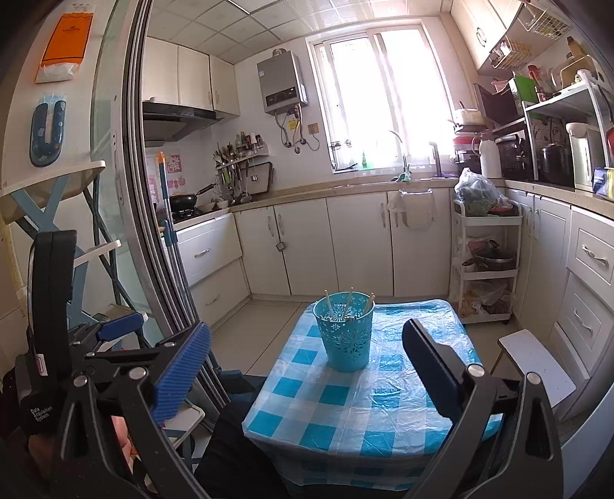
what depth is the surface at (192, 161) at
about 1912 mm

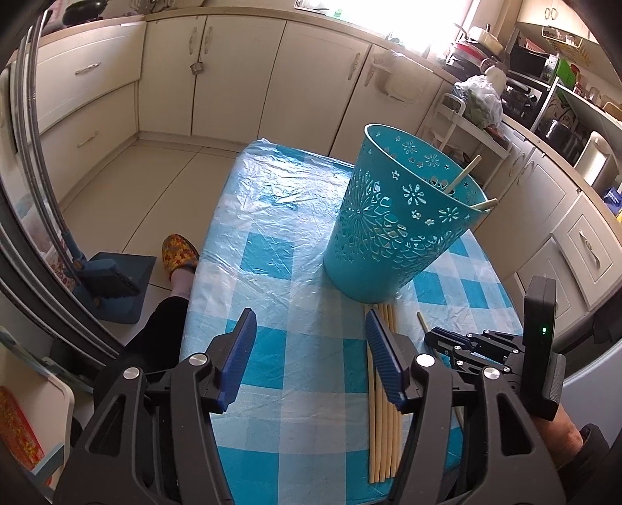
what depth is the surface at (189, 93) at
about 872 mm

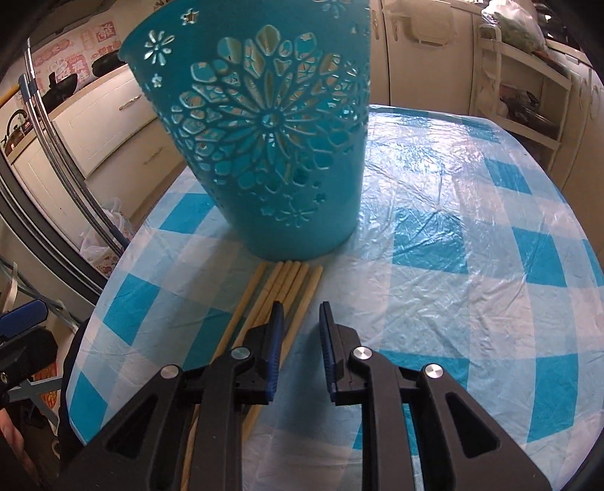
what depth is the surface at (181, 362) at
about 123 mm

